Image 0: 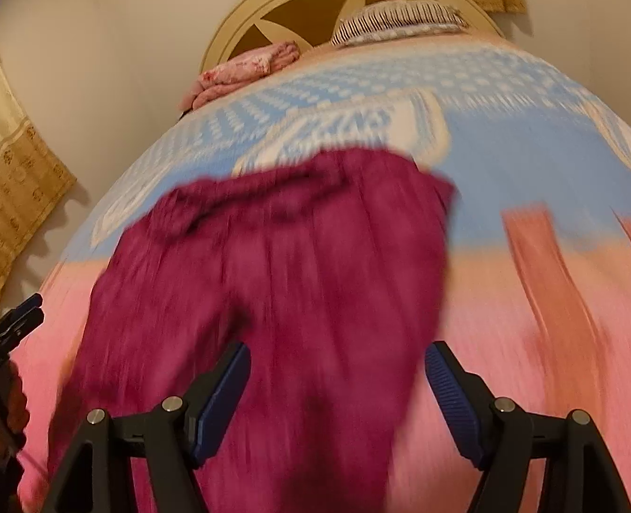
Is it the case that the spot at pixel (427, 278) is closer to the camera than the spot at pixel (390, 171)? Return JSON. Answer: {"value": true}
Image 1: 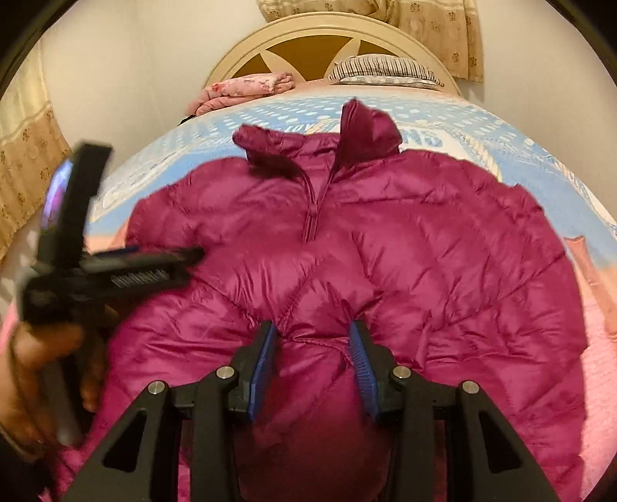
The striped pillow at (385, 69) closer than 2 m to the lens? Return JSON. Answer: {"value": true}
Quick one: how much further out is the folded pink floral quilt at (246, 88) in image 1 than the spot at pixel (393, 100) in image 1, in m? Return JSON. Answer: {"value_m": 0.305}
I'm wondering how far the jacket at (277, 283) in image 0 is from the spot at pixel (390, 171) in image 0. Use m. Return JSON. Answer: {"value_m": 0.138}
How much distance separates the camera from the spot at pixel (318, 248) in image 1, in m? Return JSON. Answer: {"value_m": 0.146}
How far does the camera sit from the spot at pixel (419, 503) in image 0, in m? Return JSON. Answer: {"value_m": 0.100}
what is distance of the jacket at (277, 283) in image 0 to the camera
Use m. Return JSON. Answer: {"value_m": 0.220}
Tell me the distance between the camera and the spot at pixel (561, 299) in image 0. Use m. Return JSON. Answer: {"value_m": 0.140}
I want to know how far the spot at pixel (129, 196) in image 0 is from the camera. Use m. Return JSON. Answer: {"value_m": 0.680}
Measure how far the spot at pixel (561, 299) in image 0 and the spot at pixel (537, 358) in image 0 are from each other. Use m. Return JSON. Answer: {"value_m": 0.048}
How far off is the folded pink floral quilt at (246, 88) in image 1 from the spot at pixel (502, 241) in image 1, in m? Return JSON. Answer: {"value_m": 1.218}
